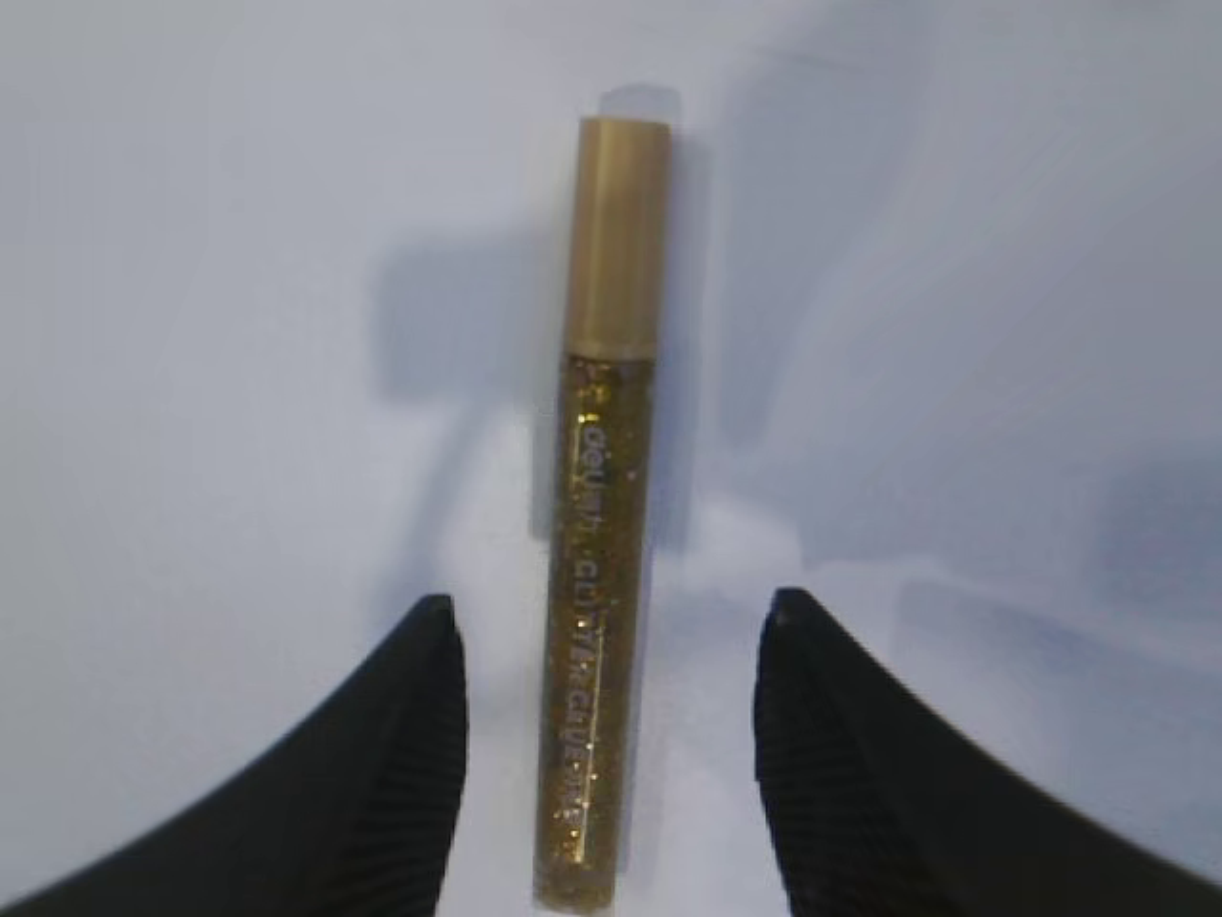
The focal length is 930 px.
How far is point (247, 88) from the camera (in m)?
0.14
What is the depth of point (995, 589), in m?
0.15
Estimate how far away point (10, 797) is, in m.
0.18
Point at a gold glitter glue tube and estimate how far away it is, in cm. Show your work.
Pixel: (602, 575)
Edges: (553, 509), (646, 516)
Size in pixels = √((646 − 553)² + (516 − 509)²) = 93 px
Real size ≈ 1.4 cm
Depth = focal length × real size ÷ size in pixels = 930 × 1.4 ÷ 93 = 14.0 cm
